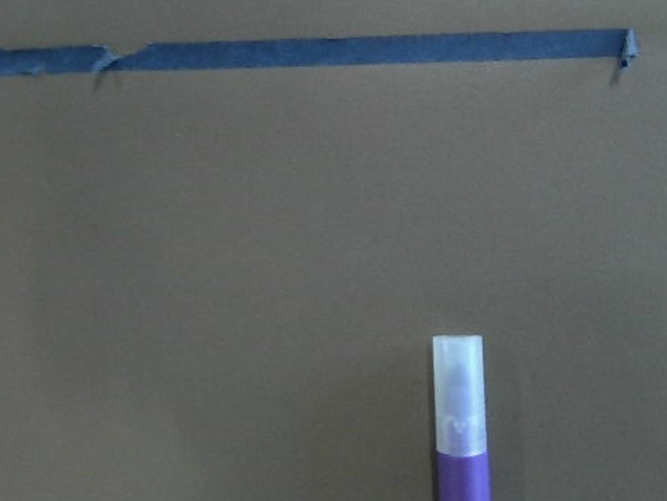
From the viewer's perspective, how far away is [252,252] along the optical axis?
218mm

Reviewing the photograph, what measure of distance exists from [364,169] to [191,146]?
6.0cm

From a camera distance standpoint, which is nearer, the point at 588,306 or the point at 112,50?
the point at 588,306

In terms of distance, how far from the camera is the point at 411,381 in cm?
21.0

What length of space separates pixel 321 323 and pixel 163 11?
123 millimetres

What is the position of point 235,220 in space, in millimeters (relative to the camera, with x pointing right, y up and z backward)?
(-33, 10, -219)

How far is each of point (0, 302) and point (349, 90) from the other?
0.139 m

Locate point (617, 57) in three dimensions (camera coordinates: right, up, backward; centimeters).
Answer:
(9.7, 6.6, -21.2)

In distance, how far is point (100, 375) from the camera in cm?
21.9

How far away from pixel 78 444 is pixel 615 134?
0.207 metres

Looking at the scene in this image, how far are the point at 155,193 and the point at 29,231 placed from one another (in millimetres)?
45

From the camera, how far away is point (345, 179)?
217 mm

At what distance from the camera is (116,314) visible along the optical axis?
8.67 inches

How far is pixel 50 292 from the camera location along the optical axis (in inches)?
8.76

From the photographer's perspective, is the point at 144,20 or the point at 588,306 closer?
the point at 588,306

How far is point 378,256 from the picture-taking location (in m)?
0.214

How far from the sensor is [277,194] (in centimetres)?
21.9

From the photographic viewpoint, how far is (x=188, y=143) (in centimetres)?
22.3

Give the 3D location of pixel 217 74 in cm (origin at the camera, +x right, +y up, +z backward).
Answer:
(-4.0, 6.1, -22.4)

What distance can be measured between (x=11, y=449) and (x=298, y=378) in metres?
0.098
